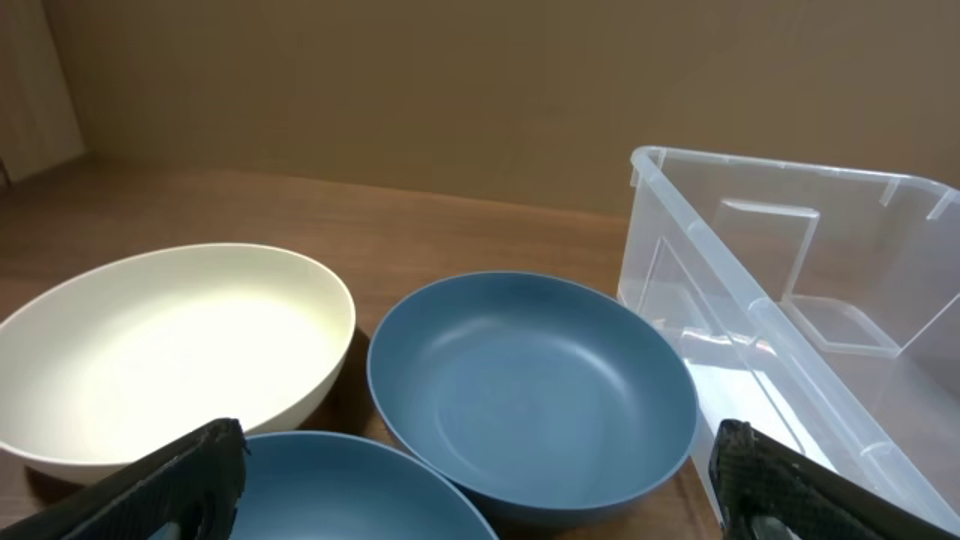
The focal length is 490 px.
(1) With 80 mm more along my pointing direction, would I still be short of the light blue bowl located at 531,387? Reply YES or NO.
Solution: YES
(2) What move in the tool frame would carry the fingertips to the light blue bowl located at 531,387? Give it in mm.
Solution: 35 mm to the right, 152 mm down, 201 mm forward
